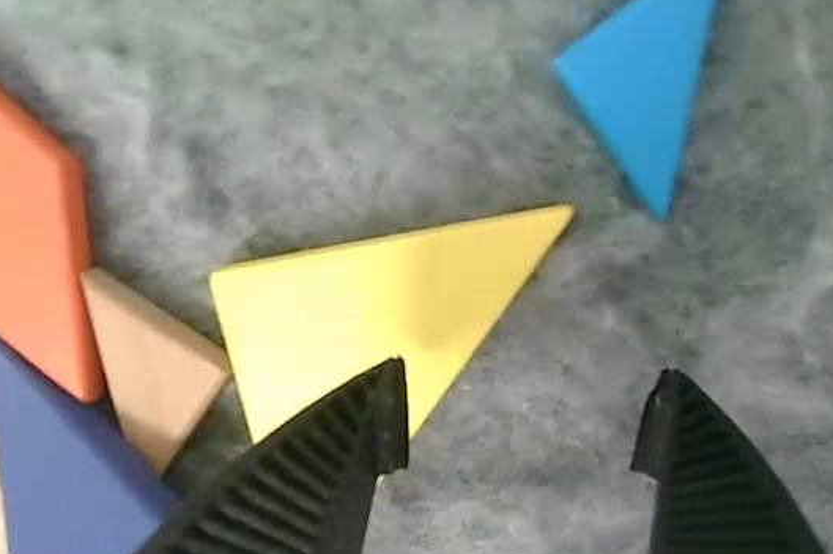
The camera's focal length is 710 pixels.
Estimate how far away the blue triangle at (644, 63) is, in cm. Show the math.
Actual size ~ 2.3 cm
Endpoints: (567, 46), (699, 76)
Size in pixels = sqrt((699 - 567)**2 + (76 - 46)**2) = 135 px
Distance from the camera = focal length * actual size / size in pixels = 710 * 2.3 / 135 = 12.1 cm
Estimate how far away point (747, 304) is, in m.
0.136
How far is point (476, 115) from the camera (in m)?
0.134
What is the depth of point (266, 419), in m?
0.147
